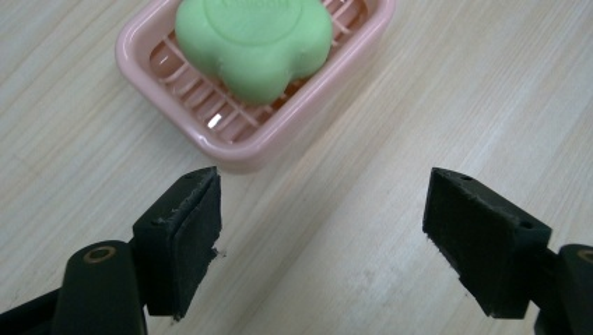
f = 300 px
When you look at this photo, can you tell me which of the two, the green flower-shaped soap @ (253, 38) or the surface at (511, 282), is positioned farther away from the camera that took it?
The green flower-shaped soap @ (253, 38)
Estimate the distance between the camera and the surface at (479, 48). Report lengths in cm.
Roughly 18.0 cm
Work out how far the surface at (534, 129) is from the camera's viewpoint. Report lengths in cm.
Roughly 17.5 cm
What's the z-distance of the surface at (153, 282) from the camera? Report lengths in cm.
Roughly 6.7 cm
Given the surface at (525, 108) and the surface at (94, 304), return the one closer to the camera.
The surface at (94, 304)
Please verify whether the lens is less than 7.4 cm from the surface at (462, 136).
No
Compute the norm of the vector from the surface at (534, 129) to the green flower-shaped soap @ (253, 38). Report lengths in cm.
Roughly 16.8 cm
